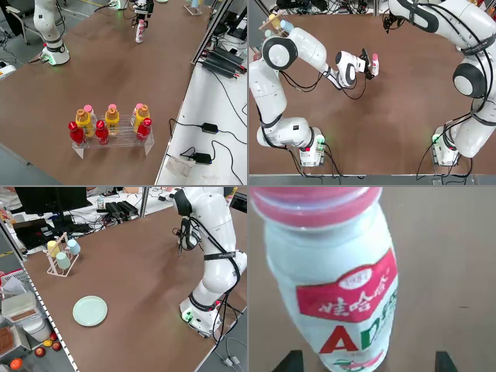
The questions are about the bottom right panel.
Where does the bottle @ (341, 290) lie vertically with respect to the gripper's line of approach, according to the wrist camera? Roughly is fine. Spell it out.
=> Six centimetres up.
